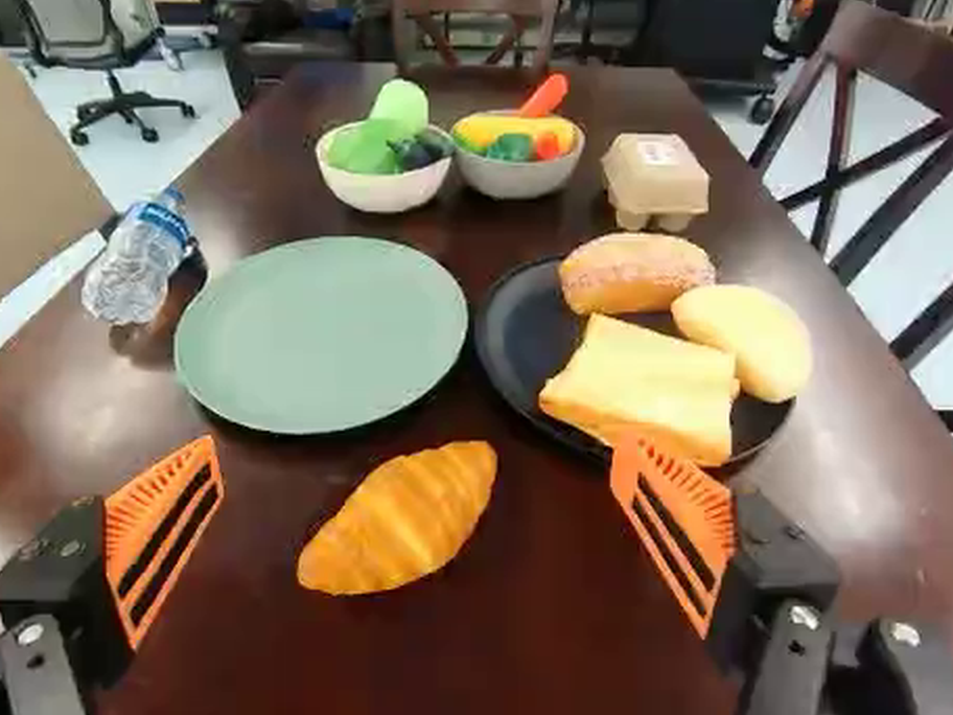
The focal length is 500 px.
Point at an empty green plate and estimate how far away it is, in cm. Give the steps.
Position in the image: (322, 337)
Edges: (176, 336), (465, 336)
Span in the image = 465 - 176 = 289 px
True span ~ 24.8 cm
Distance = focal length * true span / span in the image = 500 * 24.8 / 289 = 42.9 cm
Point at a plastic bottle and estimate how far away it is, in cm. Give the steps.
Position in the image: (136, 258)
Edges: (109, 236), (169, 277)
Span in the image = sqrt((169 - 109)**2 + (277 - 236)**2) = 73 px
True span ~ 6.4 cm
Distance = focal length * true span / span in the image = 500 * 6.4 / 73 = 43.8 cm
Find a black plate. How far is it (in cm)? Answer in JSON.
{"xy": [523, 368], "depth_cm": 41.1}
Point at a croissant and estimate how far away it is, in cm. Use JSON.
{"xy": [400, 517], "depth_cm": 28.3}
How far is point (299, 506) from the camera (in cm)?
33.3
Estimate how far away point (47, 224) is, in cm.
76.7
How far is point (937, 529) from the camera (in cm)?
31.1
